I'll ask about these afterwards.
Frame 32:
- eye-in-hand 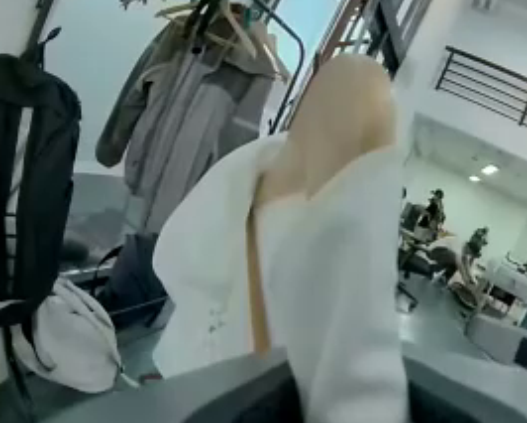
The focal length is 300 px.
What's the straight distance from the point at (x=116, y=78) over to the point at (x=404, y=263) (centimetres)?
Around 281 centimeters
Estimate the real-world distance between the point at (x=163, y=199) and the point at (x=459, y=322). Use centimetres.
Around 334 centimeters
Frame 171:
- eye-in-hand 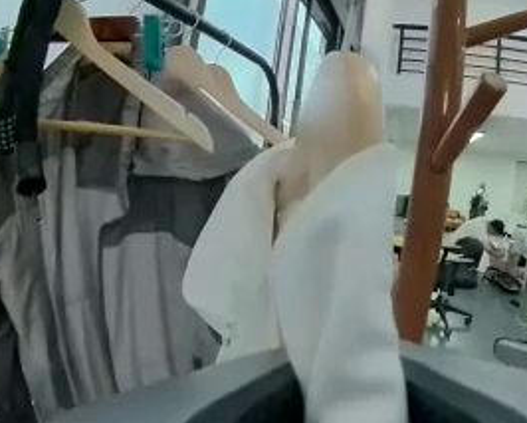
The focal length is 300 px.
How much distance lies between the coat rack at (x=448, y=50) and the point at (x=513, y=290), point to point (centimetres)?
Around 417 centimeters
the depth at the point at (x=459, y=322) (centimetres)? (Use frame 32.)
Around 283 centimeters
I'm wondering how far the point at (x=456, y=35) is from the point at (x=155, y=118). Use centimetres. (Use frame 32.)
Around 510 centimeters
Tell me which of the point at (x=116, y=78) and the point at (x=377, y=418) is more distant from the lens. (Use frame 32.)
The point at (x=116, y=78)
